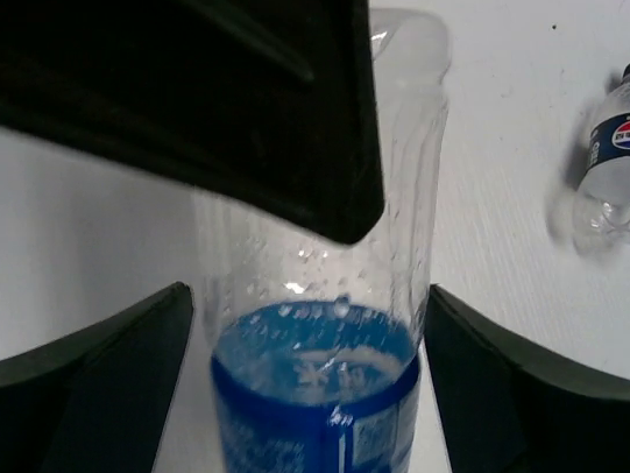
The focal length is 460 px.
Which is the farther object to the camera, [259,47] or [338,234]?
[338,234]

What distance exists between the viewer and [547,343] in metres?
0.314

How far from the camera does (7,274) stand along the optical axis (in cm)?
27.6

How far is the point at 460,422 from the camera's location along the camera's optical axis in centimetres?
6.8

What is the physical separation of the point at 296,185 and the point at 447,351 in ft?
0.144

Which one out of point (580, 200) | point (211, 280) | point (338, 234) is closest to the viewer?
point (338, 234)

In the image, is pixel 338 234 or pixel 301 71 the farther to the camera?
pixel 338 234

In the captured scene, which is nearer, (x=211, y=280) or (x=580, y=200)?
(x=211, y=280)

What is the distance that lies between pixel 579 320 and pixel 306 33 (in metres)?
0.329

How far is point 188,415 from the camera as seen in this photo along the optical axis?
0.110 meters

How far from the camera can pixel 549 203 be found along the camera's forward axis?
0.336 meters

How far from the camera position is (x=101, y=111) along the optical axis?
6.4cm

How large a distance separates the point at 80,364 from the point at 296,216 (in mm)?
48

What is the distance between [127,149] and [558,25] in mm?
412

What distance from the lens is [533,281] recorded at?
0.322 m

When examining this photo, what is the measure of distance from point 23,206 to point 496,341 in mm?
295

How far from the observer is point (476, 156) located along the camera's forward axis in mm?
335

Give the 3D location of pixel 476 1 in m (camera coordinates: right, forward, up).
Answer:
(0.130, 0.362, 0.188)

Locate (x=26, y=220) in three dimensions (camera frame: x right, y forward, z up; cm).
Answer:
(-17.9, 28.4, 1.0)

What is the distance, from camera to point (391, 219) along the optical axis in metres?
0.317

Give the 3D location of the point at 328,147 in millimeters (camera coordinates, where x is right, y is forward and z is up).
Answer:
(2, 81, 16)

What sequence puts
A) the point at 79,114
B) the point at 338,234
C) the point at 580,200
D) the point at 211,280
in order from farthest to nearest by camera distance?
1. the point at 580,200
2. the point at 211,280
3. the point at 338,234
4. the point at 79,114
